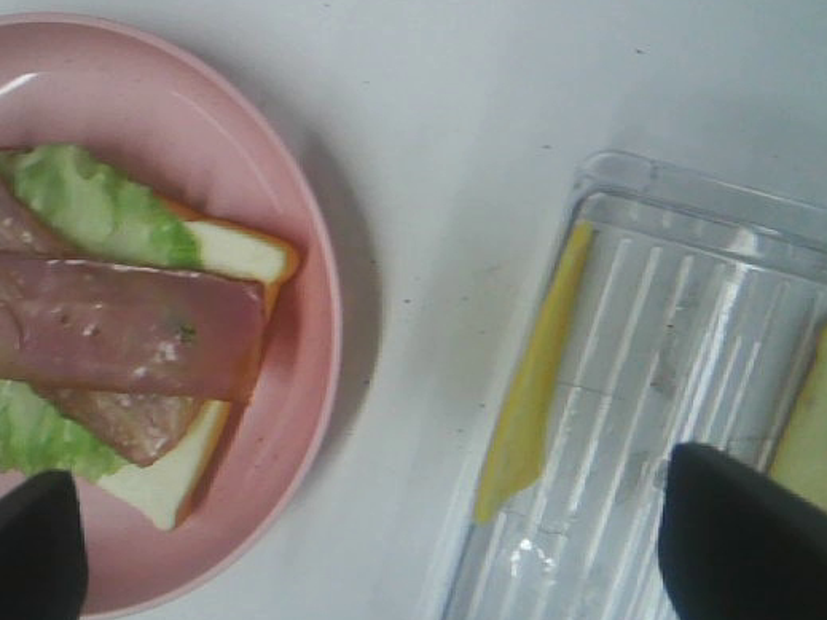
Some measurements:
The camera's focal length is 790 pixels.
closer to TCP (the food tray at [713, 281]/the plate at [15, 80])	The food tray.
